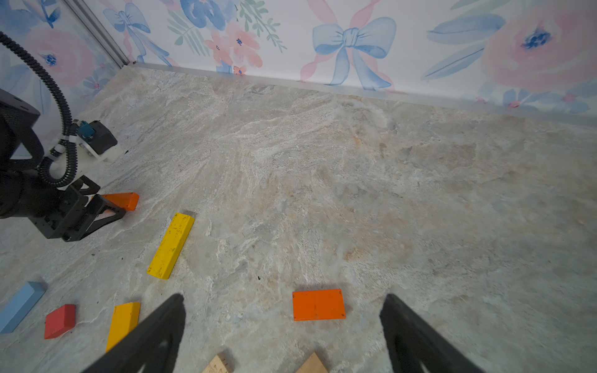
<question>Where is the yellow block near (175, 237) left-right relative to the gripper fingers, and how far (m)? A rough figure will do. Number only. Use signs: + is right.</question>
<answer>-0.17</answer>
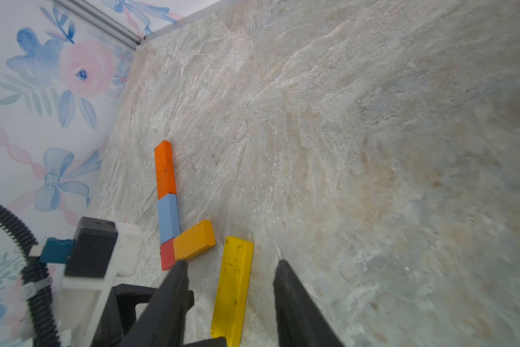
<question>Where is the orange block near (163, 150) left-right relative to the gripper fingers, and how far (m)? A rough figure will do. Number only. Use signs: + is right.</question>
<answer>-0.12</answer>
